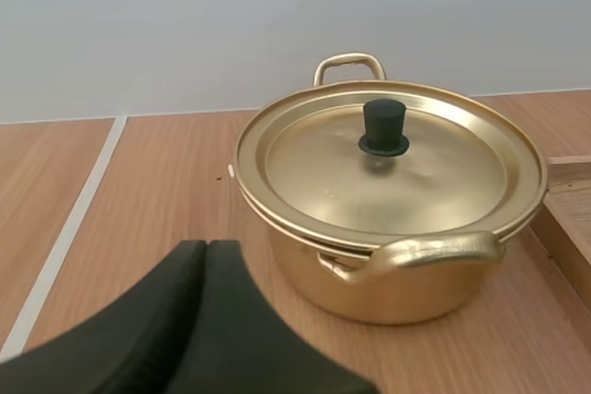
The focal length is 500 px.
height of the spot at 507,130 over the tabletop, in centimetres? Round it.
about 7cm

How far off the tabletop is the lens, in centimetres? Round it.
about 23cm

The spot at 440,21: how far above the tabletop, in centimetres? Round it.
about 8cm

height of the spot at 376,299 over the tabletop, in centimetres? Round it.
about 3cm

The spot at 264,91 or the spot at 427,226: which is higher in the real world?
the spot at 427,226

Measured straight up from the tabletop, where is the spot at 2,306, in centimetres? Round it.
about 0cm

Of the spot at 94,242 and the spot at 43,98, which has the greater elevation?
the spot at 43,98

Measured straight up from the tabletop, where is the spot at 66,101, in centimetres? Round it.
about 2cm

